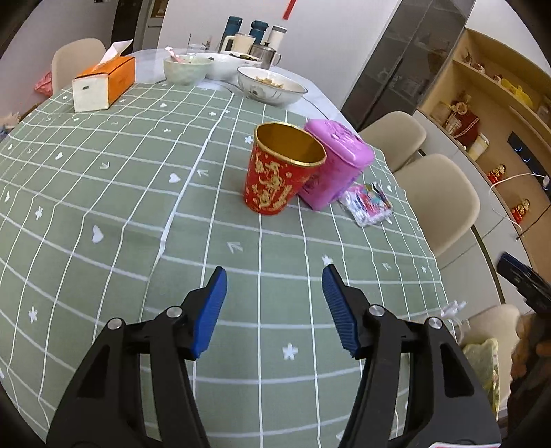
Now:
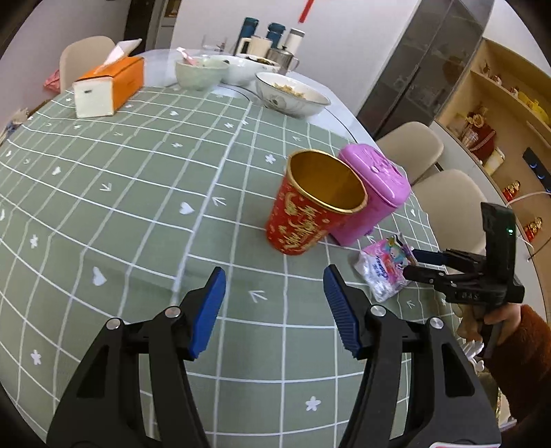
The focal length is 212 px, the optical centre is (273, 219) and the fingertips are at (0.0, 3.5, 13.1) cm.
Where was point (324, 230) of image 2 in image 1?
[290, 186]
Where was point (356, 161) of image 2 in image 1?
[319, 130]
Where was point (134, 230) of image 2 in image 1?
[129, 196]
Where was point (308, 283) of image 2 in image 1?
[282, 239]
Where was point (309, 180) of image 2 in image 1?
[277, 148]
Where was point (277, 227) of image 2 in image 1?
[251, 188]
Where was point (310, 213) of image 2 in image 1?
[274, 168]
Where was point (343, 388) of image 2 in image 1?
[320, 341]
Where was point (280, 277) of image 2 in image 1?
[256, 233]
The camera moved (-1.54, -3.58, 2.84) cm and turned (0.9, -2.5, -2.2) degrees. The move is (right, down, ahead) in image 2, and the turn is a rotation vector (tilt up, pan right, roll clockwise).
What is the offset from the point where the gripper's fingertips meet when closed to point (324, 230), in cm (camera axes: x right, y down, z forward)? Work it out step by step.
Match in image 1: (290, 186)
Lens distortion: small
With the camera's turn undone = (290, 186) rotated by (-0.9, 2.5, 2.2) degrees = (300, 190)
Parallax in y = 190 - 230 = -40 px
Pixels from centre = 190 - 219 = -29 px
Depth = (focal length · move down - pixels from centre · move ahead) / parallax = (212 · (-3.58) - (-29) · 2.84) / (-40) = (-758.96 - (-82.36)) / (-40) = -676.6 / (-40) = 16.9 cm
Right of the camera = (x - centre x) · depth / focal length = (324 - 273) · 16.9 / 212 = 4.1 cm
Down from the camera = (y - centre y) · depth / focal length = (230 - 219) · 16.9 / 212 = 0.9 cm
Offset = (right, down, depth) - fingertips = (4.1, 0.9, 16.9) - (0.0, 3.5, 13.1) = (4.1, -2.6, 3.8) cm
Between the fingers? no
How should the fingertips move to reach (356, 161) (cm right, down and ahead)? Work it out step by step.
Match in image 1: (319, 130)
Lens distortion: too large to triangulate
Estimated depth ≈ 17.7 cm
Right of the camera ≈ 7.6 cm
Down from the camera ≈ -5.3 cm
Offset = (right, down, depth) - fingertips = (7.6, -5.3, 17.7) - (0.0, 3.5, 13.1) = (7.6, -8.8, 4.6) cm
Between the fingers? no
